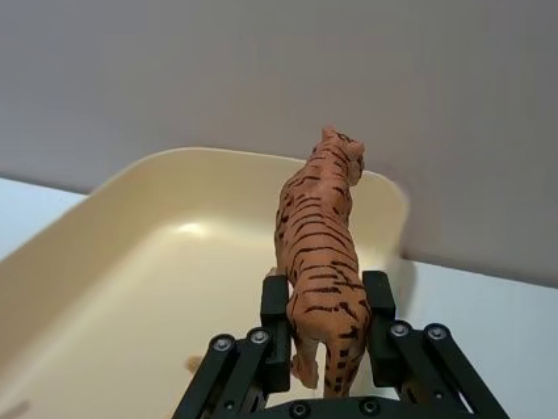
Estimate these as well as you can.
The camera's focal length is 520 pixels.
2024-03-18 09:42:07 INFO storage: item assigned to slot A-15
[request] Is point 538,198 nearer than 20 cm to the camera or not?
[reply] no
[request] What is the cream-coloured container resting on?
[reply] A white surface
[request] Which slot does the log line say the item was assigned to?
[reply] A-15
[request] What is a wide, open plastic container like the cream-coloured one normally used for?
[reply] It is used for holding or storing things.
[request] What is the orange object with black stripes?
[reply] A toy tiger
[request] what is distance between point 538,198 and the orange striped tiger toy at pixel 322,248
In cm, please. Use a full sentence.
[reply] The estimated distance from the orange striped tiger toy at pixel 322,248 to point 538,198 is 27.7 cm.
